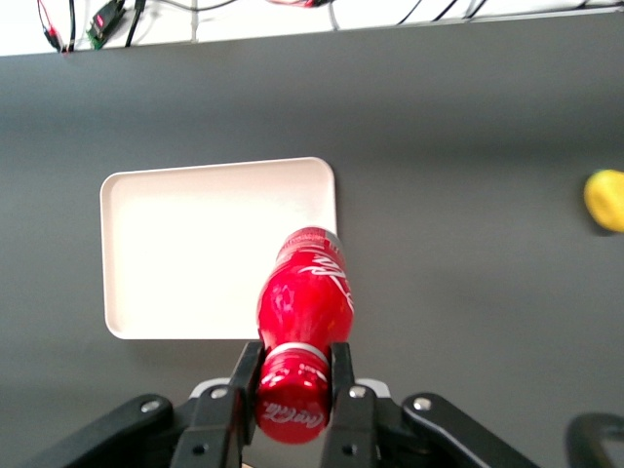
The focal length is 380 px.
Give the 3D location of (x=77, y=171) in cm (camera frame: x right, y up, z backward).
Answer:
(-38.7, 10.3, -60.4)

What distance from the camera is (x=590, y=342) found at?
1.660 feet

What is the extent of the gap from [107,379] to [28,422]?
0.526ft

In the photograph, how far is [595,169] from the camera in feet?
1.658

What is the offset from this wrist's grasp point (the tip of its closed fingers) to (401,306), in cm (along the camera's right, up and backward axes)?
(13.1, -5.0, -38.3)

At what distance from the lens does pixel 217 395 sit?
109 mm

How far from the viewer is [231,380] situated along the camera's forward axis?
0.396ft

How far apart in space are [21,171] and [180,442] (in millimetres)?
720

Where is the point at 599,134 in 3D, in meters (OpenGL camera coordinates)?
(0.384, 0.137, -0.505)

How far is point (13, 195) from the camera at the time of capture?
0.619 metres

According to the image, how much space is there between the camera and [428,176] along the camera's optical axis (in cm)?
53.3

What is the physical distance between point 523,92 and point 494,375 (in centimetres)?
39.8

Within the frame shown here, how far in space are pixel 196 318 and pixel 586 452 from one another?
57.9 cm

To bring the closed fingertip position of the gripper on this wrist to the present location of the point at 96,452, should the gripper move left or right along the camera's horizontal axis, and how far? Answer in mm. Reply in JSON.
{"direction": "left", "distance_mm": 42}

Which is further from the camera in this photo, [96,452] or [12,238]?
[12,238]

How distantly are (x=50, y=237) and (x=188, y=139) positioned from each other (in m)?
0.284

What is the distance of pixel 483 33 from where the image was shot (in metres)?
0.525

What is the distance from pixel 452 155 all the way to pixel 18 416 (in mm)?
804

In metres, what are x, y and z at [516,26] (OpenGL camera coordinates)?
(0.279, 0.290, -0.519)

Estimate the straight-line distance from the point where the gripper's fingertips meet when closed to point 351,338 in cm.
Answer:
40.8

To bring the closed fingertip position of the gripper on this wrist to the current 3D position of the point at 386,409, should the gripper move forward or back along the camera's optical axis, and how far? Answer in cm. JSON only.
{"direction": "back", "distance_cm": 5.0}

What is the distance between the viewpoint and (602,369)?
50.4 cm

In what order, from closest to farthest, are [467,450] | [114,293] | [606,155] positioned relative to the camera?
[467,450] < [606,155] < [114,293]

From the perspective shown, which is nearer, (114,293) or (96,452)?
(96,452)

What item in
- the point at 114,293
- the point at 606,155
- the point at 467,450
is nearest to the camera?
the point at 467,450

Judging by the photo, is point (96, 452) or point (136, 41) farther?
point (136, 41)

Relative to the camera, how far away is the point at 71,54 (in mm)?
607
